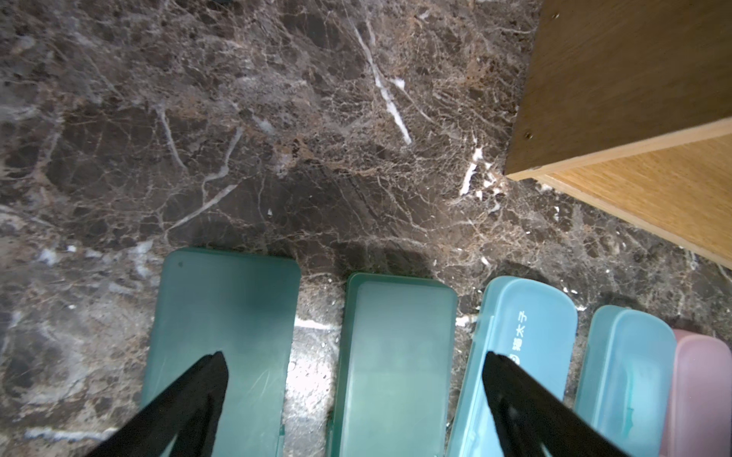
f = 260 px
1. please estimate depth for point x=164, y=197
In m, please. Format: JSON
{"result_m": 0.152}
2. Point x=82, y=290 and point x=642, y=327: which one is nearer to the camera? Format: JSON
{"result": "point x=82, y=290"}
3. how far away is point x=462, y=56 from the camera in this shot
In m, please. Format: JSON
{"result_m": 0.201}
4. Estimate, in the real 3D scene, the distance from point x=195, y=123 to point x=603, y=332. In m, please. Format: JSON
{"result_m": 0.335}
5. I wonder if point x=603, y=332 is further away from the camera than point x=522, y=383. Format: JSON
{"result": true}
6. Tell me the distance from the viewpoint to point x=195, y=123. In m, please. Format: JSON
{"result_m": 0.157}
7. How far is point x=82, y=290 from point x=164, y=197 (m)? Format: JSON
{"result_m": 0.063}
